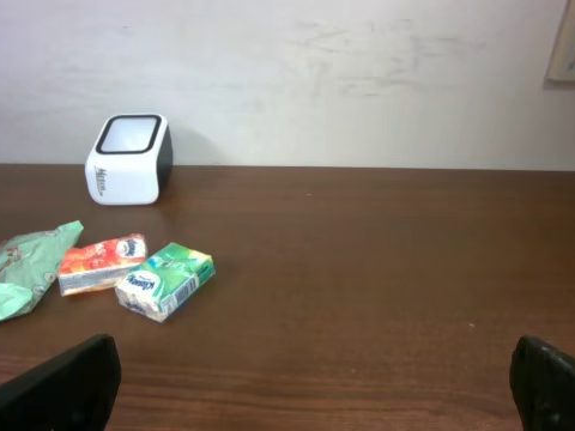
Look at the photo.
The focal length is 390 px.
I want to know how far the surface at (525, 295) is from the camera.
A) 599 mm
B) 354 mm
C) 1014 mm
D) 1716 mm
B
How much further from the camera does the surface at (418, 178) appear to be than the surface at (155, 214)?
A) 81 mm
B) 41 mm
A
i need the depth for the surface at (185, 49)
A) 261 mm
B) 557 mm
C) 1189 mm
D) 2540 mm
B
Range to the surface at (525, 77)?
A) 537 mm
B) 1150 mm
A
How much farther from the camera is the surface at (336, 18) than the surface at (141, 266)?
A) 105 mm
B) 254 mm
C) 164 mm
C
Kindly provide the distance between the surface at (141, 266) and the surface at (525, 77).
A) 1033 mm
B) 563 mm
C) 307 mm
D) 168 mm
B
